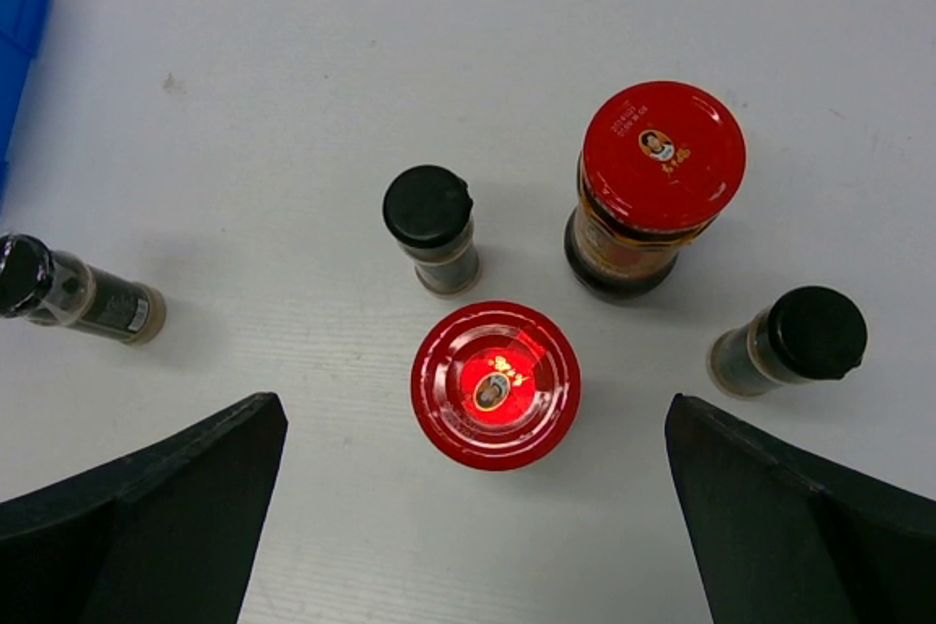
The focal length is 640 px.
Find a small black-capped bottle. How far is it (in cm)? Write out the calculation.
Pixel: (38, 283)
Edge pixels: (62, 325), (76, 256)
Size in the image = √((76 − 62)² + (325 − 256)²) = 70 px
Actual size ≈ 3.5 cm
Depth = focal length × actual size ÷ size in the image = 640 × 3.5 ÷ 70 = 32.0 cm
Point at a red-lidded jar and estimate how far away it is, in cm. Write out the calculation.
Pixel: (662, 164)
Edge pixels: (585, 136), (699, 233)
Size in the image = √((699 − 585)² + (233 − 136)²) = 150 px
Actual size ≈ 6.1 cm
Depth = focal length × actual size ÷ size in the image = 640 × 6.1 ÷ 150 = 26.0 cm
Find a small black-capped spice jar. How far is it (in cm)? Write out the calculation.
Pixel: (810, 337)
Edge pixels: (778, 300), (795, 385)
Size in the image = √((795 − 778)² + (385 − 300)²) = 87 px
Actual size ≈ 3.9 cm
Depth = focal length × actual size ÷ size in the image = 640 × 3.9 ÷ 87 = 28.7 cm
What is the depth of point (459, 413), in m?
0.243
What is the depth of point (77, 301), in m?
0.323
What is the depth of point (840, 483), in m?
0.088
